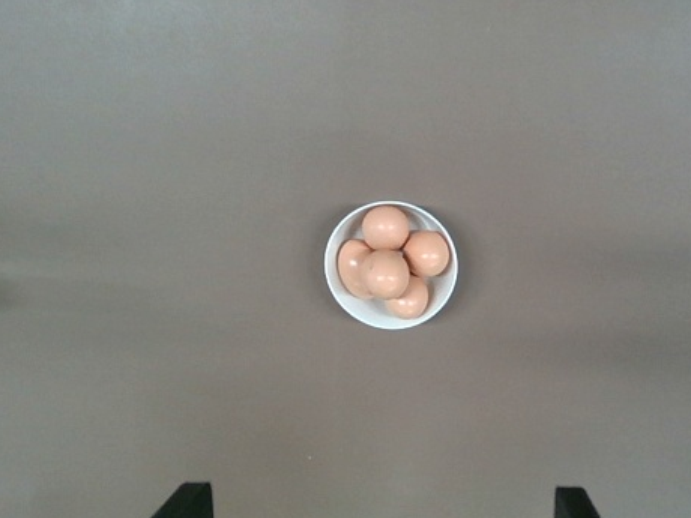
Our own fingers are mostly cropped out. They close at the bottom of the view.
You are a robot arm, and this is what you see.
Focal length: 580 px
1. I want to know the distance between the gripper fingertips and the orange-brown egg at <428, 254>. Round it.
around 36 cm
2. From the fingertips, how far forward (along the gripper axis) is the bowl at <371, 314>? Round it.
around 38 cm
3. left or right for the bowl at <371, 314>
left
